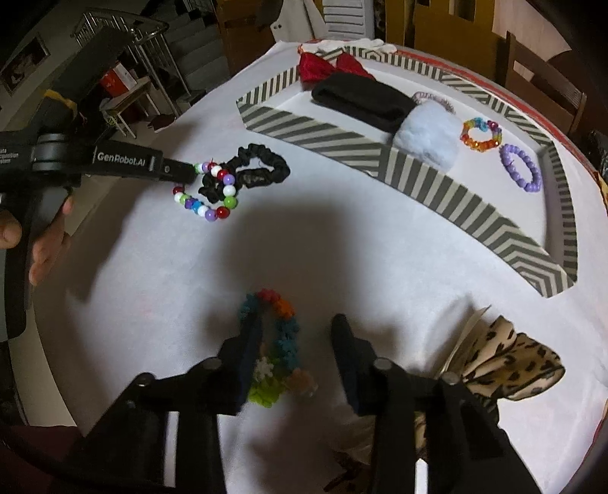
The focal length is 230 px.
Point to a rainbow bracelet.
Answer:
[480, 133]

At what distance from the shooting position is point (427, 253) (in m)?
0.136

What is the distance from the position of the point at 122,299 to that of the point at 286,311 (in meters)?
0.146

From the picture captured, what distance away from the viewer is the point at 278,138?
197 mm

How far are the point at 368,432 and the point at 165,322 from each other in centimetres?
15.1

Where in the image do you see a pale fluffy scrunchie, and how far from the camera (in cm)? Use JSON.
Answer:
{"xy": [426, 133], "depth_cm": 12.9}

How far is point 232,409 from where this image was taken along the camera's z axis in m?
0.057

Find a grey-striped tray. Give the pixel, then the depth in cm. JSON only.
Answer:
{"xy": [456, 197], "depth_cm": 11.9}

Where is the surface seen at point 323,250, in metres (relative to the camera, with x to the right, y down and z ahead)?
(0.019, -0.006, 0.148)

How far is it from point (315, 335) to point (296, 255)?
52mm

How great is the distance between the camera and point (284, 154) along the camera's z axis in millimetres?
189

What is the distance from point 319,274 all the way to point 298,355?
0.051 m

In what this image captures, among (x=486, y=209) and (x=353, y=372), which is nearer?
(x=353, y=372)

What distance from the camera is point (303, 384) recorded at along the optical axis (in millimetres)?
100

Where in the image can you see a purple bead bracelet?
(520, 167)

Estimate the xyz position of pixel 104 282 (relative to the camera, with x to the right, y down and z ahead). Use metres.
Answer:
(-0.183, 0.022, 0.169)

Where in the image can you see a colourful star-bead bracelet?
[281, 338]

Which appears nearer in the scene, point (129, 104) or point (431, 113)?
point (431, 113)

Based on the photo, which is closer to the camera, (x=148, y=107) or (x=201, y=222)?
(x=201, y=222)

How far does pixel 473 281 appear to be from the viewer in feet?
0.401

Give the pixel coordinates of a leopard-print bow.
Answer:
(509, 364)

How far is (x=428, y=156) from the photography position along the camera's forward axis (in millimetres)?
137

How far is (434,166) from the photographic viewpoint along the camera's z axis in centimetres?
14.0
